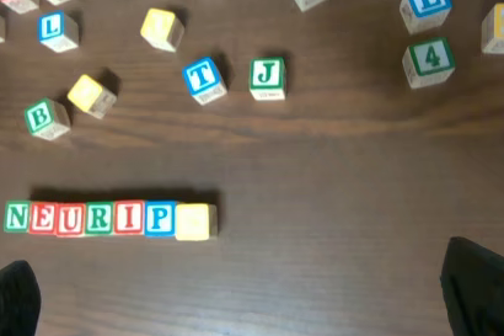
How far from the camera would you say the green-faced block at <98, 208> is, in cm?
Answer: About 37.1 centimeters.
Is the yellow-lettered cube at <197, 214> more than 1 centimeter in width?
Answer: Yes.
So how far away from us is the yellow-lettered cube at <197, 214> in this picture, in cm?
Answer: About 34.7 centimeters.
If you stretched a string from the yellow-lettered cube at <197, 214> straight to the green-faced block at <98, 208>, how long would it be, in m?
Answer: About 0.096 meters.
